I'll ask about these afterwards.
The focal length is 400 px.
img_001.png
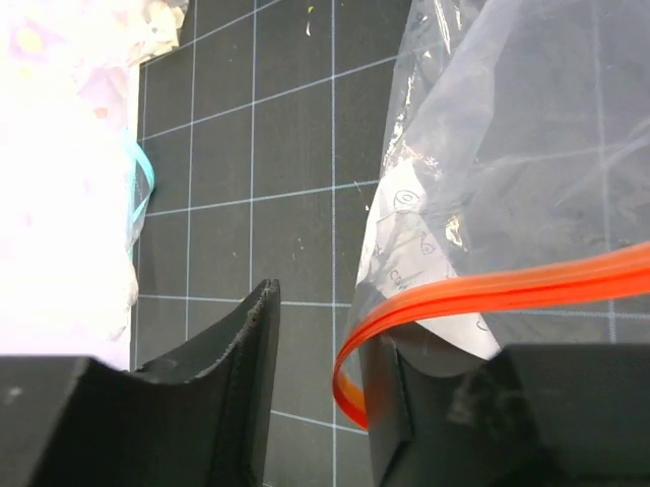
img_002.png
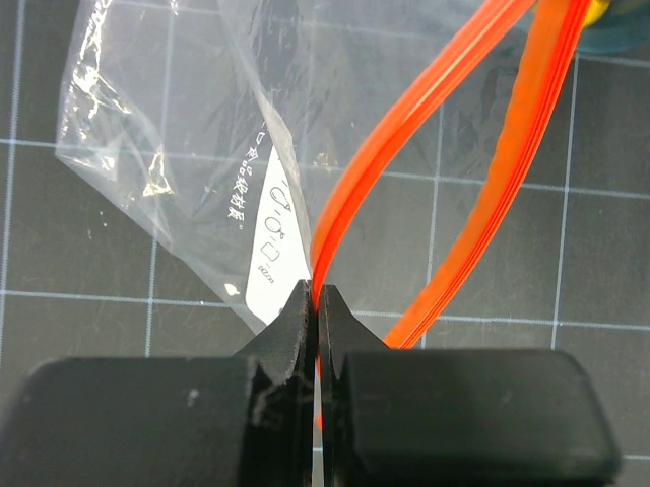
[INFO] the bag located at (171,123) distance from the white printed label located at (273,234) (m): 0.110
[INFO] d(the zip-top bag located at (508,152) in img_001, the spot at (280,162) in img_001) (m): 0.216
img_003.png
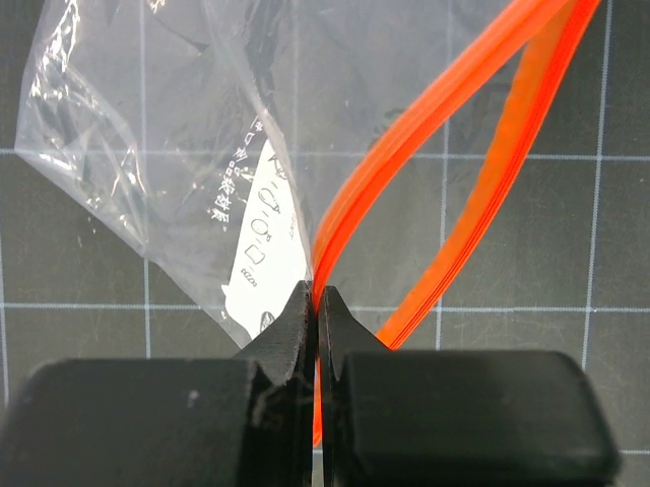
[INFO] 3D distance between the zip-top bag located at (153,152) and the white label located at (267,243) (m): 0.100
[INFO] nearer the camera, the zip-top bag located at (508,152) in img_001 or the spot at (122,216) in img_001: zip-top bag located at (508,152) in img_001
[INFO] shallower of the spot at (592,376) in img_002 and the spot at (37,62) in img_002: spot at (37,62) in img_002
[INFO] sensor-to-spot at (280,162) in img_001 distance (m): 0.409
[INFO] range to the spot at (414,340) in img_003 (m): 0.286
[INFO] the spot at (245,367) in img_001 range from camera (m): 0.090
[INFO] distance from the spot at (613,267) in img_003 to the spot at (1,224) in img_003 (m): 0.434
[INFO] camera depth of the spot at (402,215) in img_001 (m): 0.328
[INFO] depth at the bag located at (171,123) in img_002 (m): 0.290
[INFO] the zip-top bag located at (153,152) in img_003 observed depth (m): 0.272
